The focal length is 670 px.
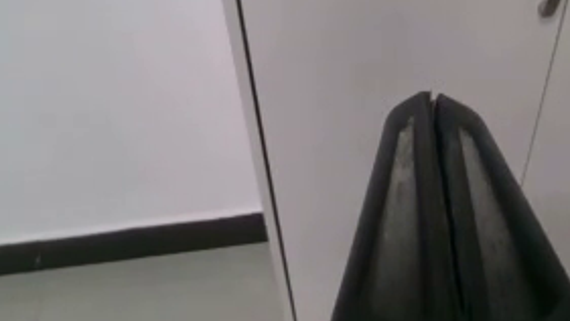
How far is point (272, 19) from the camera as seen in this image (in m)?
0.45

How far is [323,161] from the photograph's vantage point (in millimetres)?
555

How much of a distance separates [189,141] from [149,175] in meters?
0.09

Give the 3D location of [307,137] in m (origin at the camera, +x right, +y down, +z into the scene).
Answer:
(0.019, -0.019, 0.530)

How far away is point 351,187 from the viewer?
0.58m

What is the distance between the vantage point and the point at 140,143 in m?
0.91

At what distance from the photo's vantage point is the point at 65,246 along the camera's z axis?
1.04 meters

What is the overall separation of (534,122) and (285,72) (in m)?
0.23

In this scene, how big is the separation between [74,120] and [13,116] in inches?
2.70

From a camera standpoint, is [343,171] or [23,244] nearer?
[343,171]

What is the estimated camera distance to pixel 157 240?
1.04 meters

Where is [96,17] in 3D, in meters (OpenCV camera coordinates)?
(-0.204, -0.158, 0.767)

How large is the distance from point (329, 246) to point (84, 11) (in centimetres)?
37.5

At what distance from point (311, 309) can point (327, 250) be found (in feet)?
0.35

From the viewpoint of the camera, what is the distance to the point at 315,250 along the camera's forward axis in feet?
2.12

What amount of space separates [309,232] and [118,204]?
0.45 metres

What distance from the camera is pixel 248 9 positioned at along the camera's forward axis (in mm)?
440

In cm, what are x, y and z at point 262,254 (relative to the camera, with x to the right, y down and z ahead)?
(-3.1, 14.4, 105.4)

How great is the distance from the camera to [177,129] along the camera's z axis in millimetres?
894
